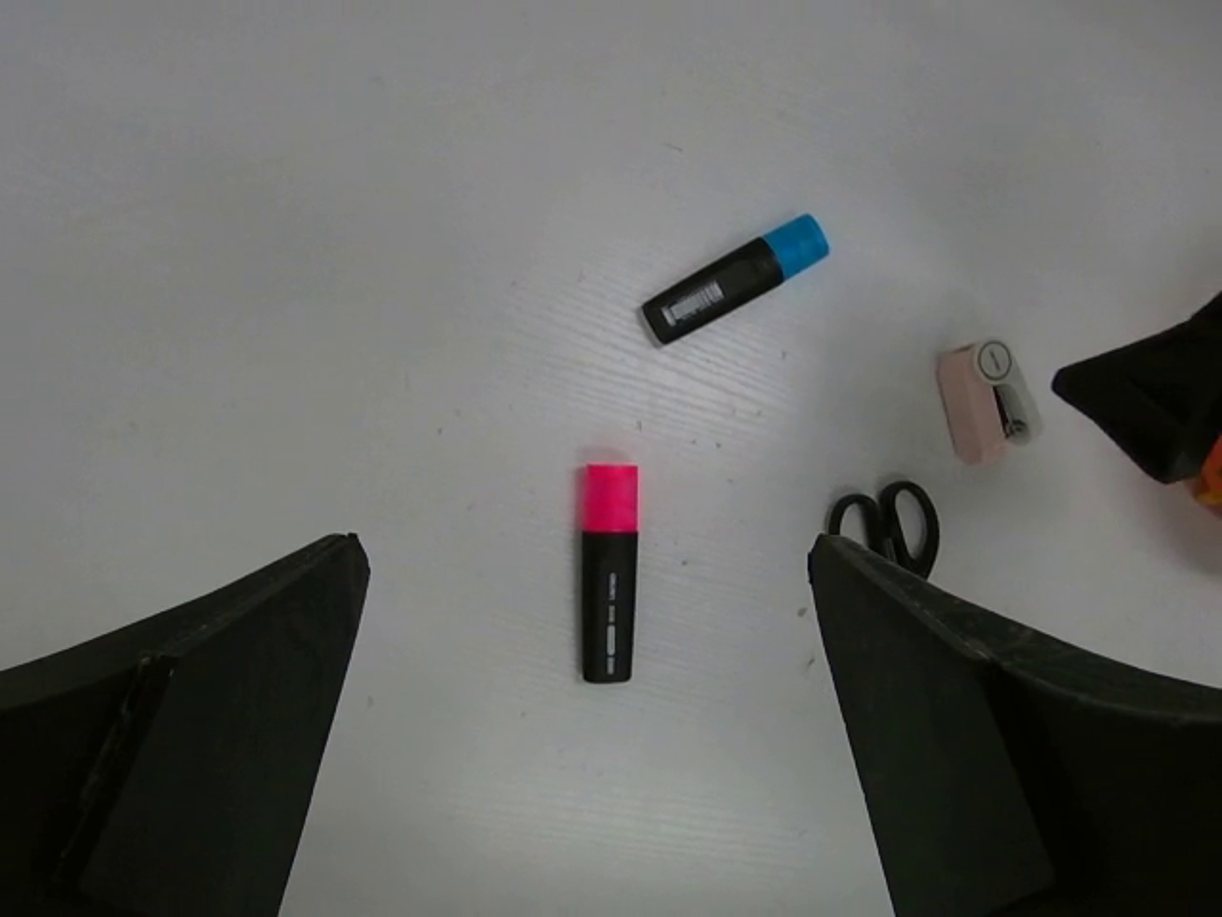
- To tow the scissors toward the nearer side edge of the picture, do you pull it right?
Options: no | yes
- yes
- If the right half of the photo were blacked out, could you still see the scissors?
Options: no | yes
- no
